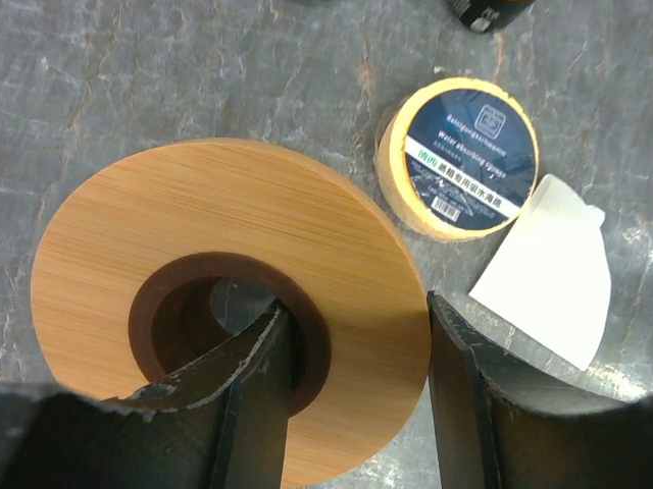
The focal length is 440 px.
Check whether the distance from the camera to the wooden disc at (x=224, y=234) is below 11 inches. yep
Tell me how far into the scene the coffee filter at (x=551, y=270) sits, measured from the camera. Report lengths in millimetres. 325
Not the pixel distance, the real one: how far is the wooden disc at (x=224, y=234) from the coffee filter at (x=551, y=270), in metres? 0.287
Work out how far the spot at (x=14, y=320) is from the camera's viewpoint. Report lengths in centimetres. 27.9
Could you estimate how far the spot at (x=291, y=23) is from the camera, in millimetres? 306
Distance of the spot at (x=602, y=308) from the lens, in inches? 13.1
